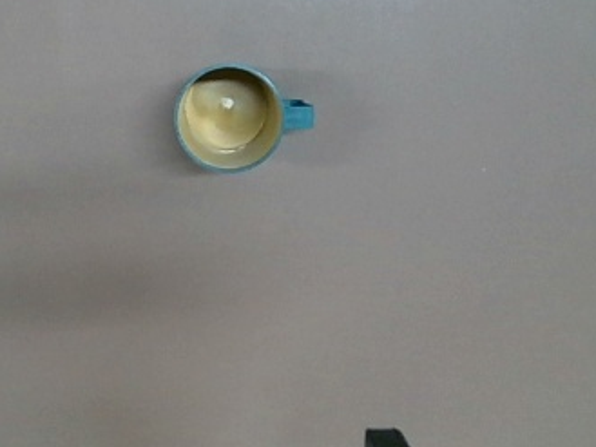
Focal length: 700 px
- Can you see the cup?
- Yes.
